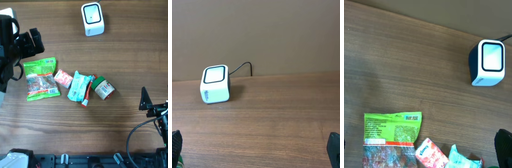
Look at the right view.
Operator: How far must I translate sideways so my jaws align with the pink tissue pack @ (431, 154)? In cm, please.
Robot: right: 2.6
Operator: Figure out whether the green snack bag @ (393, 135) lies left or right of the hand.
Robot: left
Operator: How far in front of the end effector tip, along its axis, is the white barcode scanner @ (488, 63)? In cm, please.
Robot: 34.4
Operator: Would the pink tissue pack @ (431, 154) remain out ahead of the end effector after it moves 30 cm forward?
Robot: nope
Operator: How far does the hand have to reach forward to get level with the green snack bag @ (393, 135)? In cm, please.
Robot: 19.8
